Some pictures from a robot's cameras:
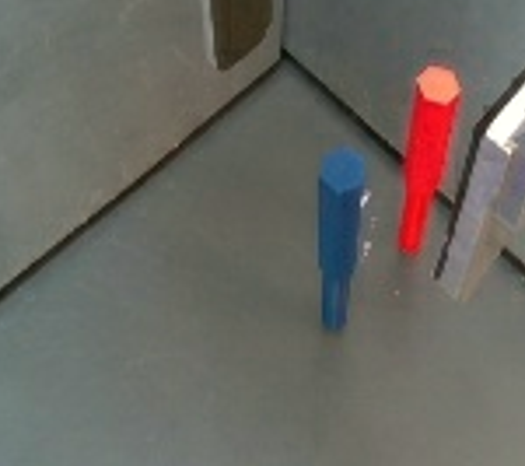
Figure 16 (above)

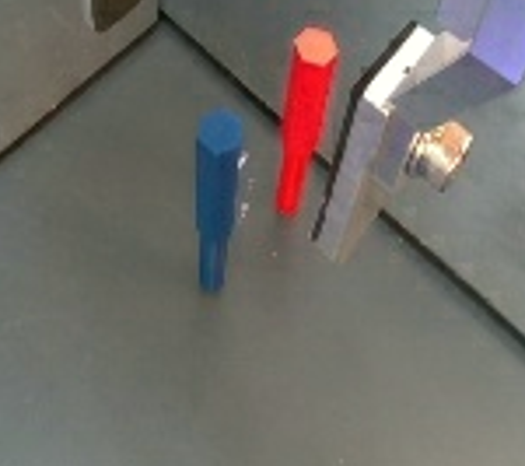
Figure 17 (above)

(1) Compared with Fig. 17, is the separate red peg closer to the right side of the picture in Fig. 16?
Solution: yes
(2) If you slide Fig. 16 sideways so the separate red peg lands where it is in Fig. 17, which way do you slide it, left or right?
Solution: left
